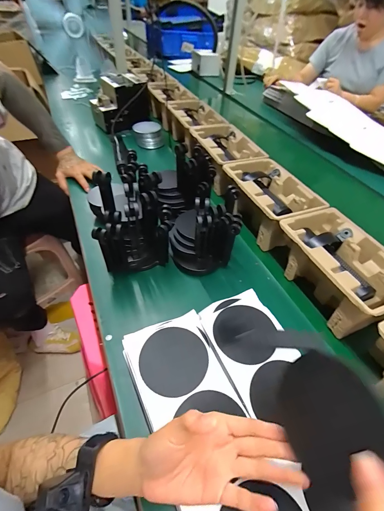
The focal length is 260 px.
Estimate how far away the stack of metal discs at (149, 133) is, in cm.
94.1
